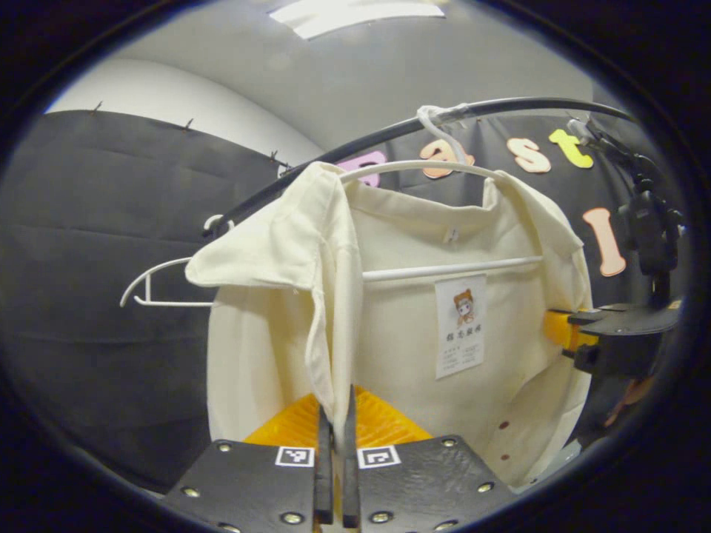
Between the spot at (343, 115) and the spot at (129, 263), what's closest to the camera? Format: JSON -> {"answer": "spot at (129, 263)"}
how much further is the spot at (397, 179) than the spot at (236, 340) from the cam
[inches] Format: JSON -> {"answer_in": 34.9}
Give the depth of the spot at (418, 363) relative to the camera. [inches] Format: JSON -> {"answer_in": 6.3}
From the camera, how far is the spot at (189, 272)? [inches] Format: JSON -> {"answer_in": 4.7}
